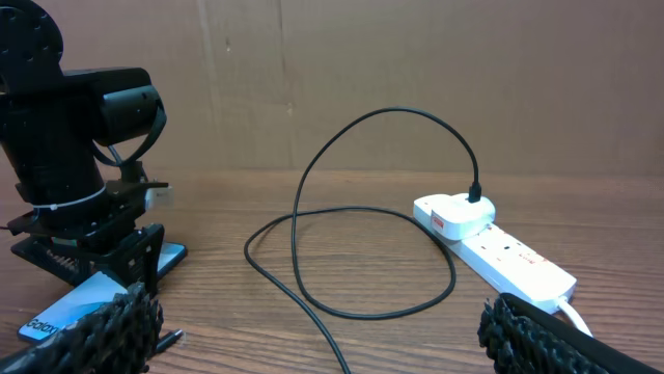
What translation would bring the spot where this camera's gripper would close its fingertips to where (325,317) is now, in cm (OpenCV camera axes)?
(-0.3, 9.1, 22.8)

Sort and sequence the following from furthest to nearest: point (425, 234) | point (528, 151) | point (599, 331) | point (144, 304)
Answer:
point (528, 151) → point (425, 234) → point (599, 331) → point (144, 304)

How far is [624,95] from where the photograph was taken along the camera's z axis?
1.705 ft

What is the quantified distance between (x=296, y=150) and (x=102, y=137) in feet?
1.228

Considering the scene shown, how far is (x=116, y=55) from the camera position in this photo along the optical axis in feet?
2.030

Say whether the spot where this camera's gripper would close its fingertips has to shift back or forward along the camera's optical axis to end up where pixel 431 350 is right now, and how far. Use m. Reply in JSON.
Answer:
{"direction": "forward", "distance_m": 0.190}

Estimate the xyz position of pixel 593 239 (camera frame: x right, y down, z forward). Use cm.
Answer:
(32.5, 6.6, 40.9)

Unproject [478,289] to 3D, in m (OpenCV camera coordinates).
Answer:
(0.154, 0.107, 0.345)

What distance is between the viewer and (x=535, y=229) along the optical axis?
0.435 metres

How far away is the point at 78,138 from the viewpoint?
28.3 centimetres

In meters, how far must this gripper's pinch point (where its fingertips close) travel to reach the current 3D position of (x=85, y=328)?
0.057

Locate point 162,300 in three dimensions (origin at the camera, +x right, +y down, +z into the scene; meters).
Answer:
(-0.175, 0.121, 0.352)

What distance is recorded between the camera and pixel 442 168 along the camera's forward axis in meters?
0.613

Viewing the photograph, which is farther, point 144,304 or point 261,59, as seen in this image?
point 261,59

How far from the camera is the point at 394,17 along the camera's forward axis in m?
0.525

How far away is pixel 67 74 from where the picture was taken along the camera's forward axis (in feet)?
0.894

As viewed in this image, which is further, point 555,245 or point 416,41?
point 416,41

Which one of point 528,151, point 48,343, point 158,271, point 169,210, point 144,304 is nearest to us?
point 48,343

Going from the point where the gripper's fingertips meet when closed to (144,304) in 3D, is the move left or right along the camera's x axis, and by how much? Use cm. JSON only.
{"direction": "left", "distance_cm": 4.8}

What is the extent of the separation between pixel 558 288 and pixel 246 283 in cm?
31.0

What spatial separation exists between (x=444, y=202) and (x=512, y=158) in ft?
0.858

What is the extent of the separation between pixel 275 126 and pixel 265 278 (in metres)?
0.332

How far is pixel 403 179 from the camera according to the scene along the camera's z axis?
1.939 ft

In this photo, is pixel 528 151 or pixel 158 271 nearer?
pixel 158 271

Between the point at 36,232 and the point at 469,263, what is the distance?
0.424 m

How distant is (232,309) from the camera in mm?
338

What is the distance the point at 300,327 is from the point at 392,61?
433 millimetres
